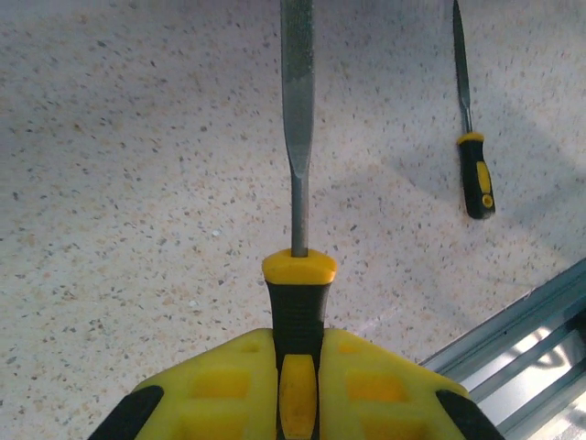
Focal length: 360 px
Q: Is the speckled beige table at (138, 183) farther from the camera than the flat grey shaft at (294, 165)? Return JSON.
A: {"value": true}
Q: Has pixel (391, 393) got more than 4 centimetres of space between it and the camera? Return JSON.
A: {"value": true}
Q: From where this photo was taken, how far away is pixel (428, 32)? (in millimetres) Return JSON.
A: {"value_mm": 262}
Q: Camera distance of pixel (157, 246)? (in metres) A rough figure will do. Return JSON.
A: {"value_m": 0.20}
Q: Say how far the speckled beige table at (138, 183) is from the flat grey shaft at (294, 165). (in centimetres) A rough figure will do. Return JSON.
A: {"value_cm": 14}
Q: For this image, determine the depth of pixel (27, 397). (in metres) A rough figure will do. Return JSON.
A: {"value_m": 0.17}
